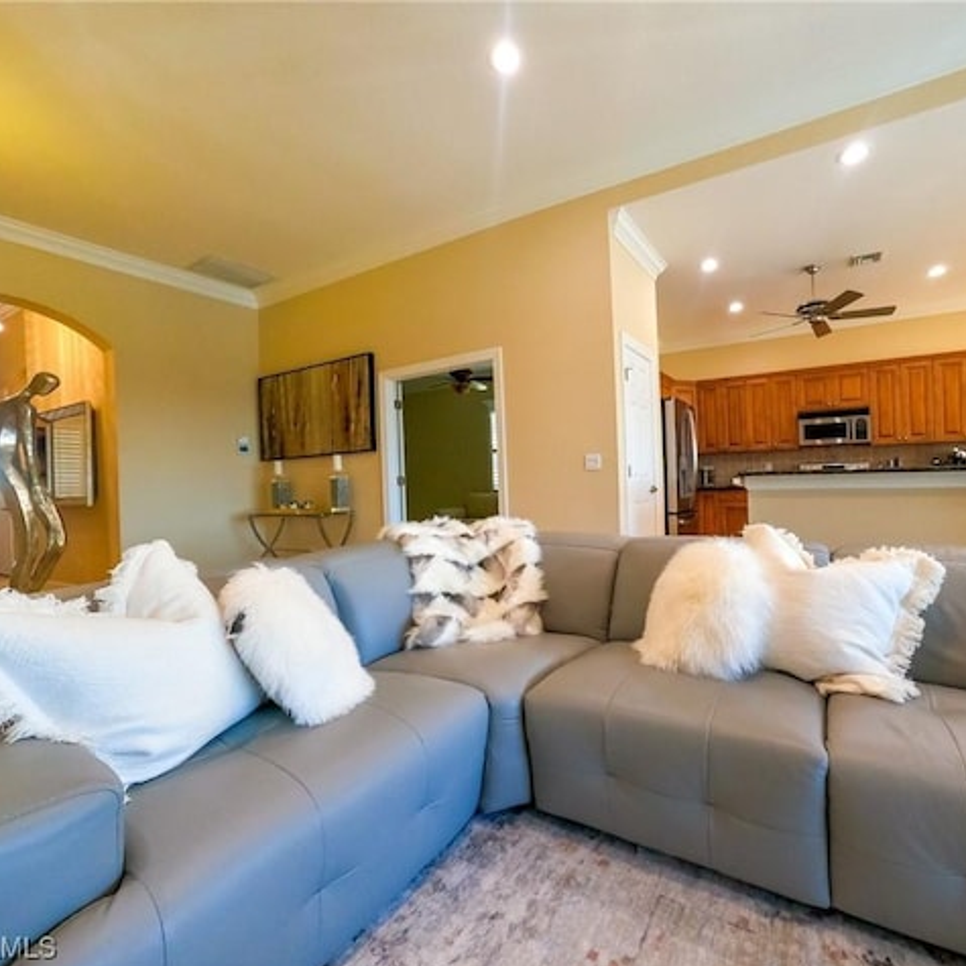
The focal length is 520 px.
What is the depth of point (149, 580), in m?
1.32
